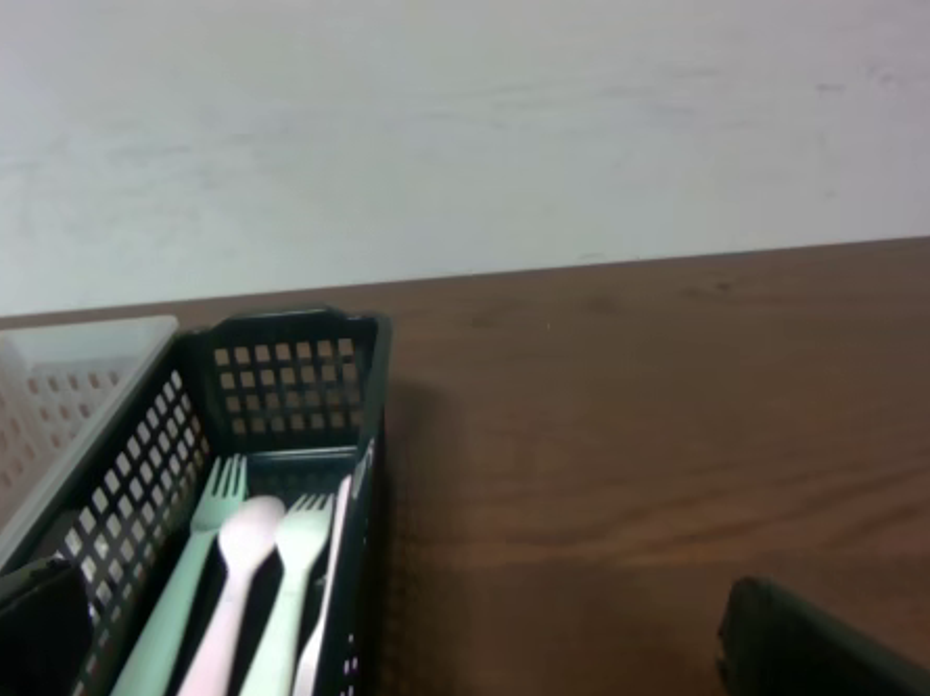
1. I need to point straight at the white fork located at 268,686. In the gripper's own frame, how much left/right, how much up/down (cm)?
It's 5 centimeters to the left and 15 centimeters down.
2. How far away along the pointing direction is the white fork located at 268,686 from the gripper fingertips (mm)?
114 millimeters forward.
